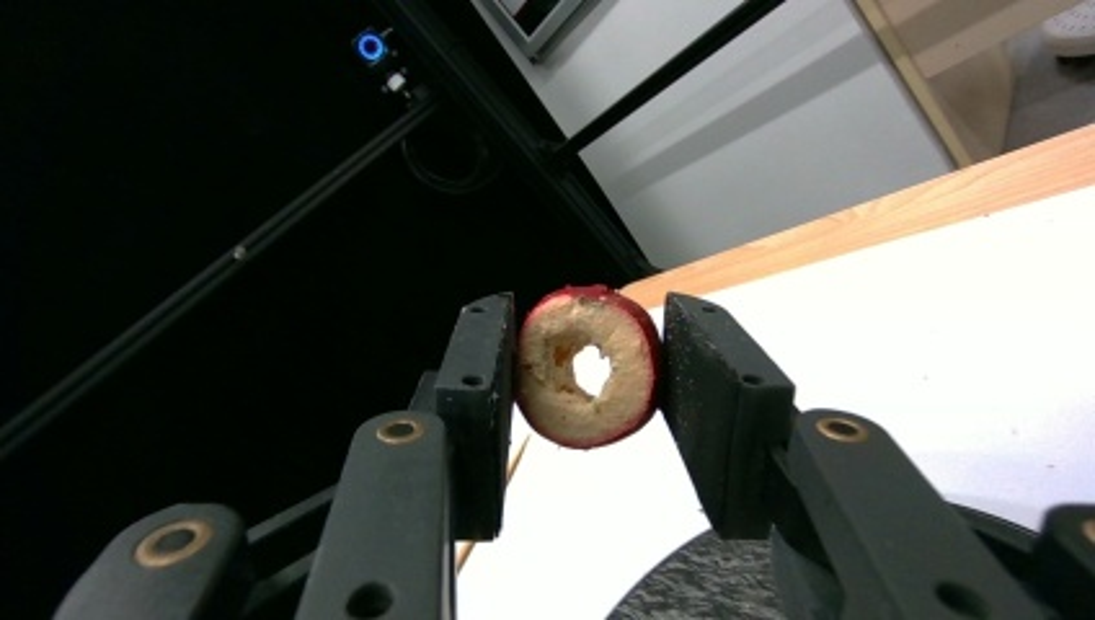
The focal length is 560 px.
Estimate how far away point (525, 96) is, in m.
1.590
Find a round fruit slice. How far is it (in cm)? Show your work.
Pixel: (582, 316)
Edge pixels: (583, 448), (593, 286)
Size in pixels = √((593 - 583)² + (448 - 286)²) = 162 px
Real size ≈ 3.1 cm
Depth = focal length · real size / size in pixels = 560 · 3.1 / 162 = 10.7 cm
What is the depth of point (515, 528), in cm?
39.5
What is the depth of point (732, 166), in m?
1.564
